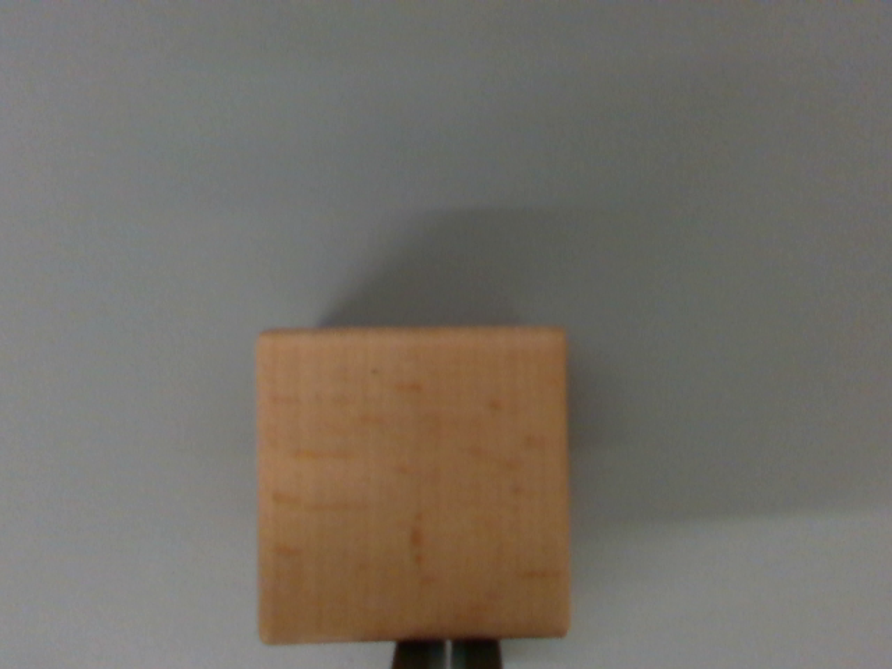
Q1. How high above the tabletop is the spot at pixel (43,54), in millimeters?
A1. 0

